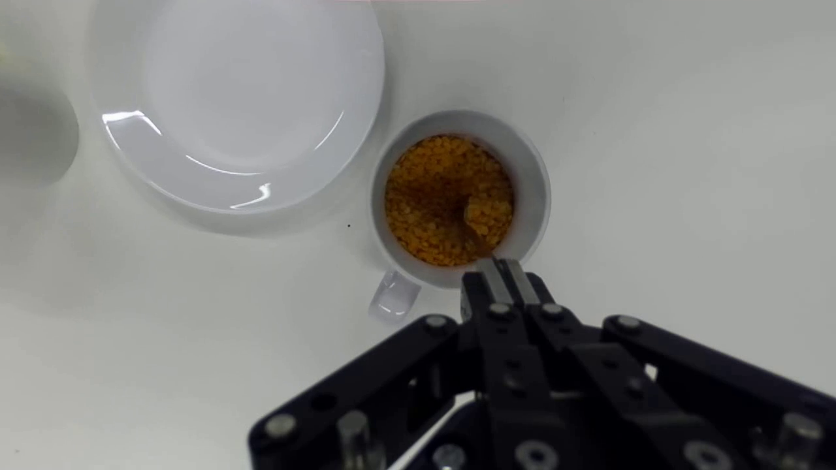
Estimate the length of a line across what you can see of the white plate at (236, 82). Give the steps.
Real size ~ 18.3 cm
Edge pixels: (96, 106), (378, 106)
Size in pixels = 378 - 96 = 282 px
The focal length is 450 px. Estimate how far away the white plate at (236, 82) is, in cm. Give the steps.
Depth = focal length * real size / size in pixels = 450 * 18.3 / 282 = 29.2 cm
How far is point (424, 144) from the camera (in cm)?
20.7
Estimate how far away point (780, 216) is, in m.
0.314
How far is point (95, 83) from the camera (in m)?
0.289
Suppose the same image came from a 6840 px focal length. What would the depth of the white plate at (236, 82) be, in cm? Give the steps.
Depth = focal length * real size / size in pixels = 6840 * 18.3 / 282 = 443.9 cm
